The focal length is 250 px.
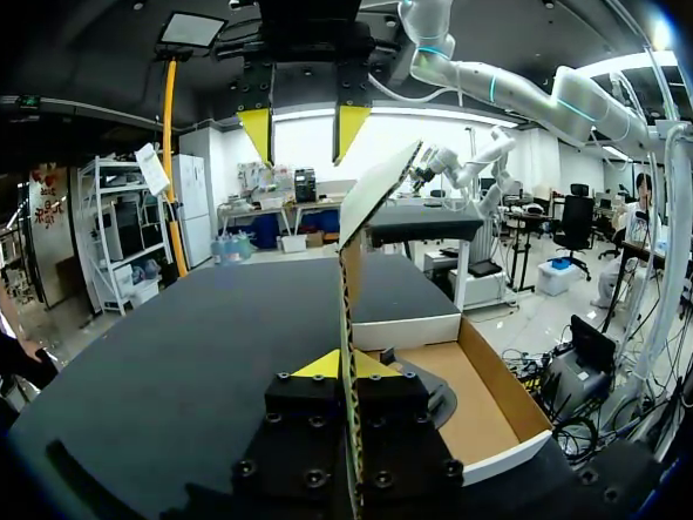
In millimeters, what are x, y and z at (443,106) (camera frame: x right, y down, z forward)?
(1928, -3061, 3966)

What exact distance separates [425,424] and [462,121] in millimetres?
5735

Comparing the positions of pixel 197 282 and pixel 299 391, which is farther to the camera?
pixel 197 282

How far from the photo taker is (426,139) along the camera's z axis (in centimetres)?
435.3

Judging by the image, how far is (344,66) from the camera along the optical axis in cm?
12.9

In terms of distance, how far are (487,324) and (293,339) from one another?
1.69 m

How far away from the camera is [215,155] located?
4021mm

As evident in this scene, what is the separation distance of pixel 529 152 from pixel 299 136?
531.8 centimetres

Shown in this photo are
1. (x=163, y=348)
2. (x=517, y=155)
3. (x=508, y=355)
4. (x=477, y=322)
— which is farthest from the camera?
(x=517, y=155)

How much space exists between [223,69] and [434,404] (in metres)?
4.76

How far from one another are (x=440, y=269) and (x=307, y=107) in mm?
3812

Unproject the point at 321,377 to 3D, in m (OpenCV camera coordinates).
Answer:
(-0.010, 0.045, 0.088)

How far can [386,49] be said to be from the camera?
0.448 ft

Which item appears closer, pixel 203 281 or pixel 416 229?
pixel 203 281

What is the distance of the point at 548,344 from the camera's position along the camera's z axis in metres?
1.17

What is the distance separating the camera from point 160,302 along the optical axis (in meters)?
0.46

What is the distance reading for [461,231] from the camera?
4.356ft

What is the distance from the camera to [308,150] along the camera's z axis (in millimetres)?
4423

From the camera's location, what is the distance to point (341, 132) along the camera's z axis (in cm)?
13.3

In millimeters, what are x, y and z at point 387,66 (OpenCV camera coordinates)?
(716, -3412, 3343)

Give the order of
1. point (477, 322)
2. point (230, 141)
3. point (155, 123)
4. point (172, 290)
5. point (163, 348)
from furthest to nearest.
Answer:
1. point (230, 141)
2. point (155, 123)
3. point (477, 322)
4. point (172, 290)
5. point (163, 348)

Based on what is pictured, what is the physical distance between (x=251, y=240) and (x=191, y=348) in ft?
14.14

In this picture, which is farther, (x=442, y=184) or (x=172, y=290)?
(x=442, y=184)
